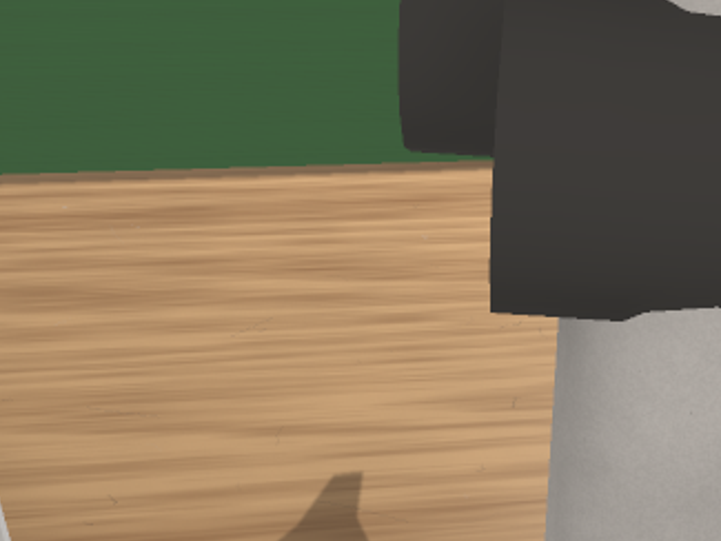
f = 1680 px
The camera sees the spot at <564, 151> at a depth of 30.4 cm.
Taking the spot at <560, 225> as the reference, the spot at <537, 355> is farther away by 31.2 cm.
Taking depth into account, the spot at <702, 431> and the spot at <564, 151> are 6.8 cm apart.
The depth of the spot at <702, 431> is 33.3 cm.
As the crow flies, the spot at <537, 355> to the spot at <560, 225> is 31.6 cm.
